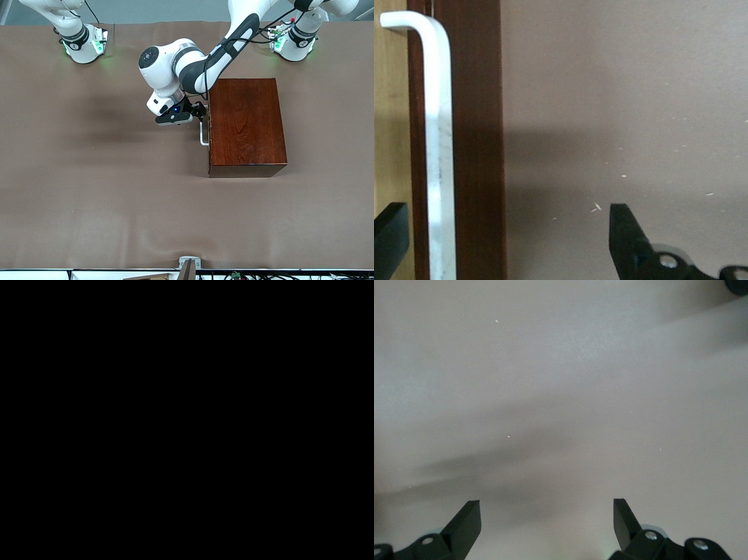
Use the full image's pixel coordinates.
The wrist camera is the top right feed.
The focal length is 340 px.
Which direction along each gripper axis, and how far, to get the fingertips on the handle at (438, 140)? Use cm.
=> left 3.2, up 4.0 and back 0.3
